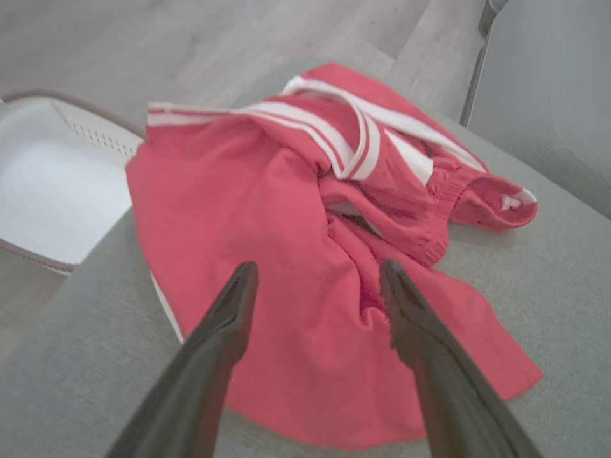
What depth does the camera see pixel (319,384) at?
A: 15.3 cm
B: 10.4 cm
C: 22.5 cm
A: 15.3 cm
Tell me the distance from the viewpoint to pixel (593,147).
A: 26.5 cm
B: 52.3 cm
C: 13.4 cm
B: 52.3 cm
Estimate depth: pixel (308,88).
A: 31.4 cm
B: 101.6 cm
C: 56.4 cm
A: 31.4 cm
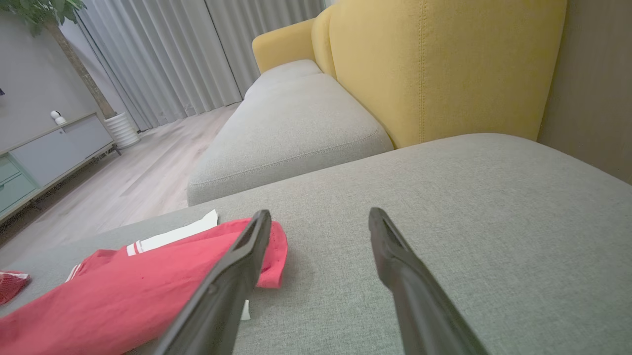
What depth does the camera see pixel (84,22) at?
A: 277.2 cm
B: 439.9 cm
A: 277.2 cm
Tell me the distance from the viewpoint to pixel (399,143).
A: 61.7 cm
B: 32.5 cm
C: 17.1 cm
A: 61.7 cm
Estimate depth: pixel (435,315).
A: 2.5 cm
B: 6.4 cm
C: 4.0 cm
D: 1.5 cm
B: 6.4 cm
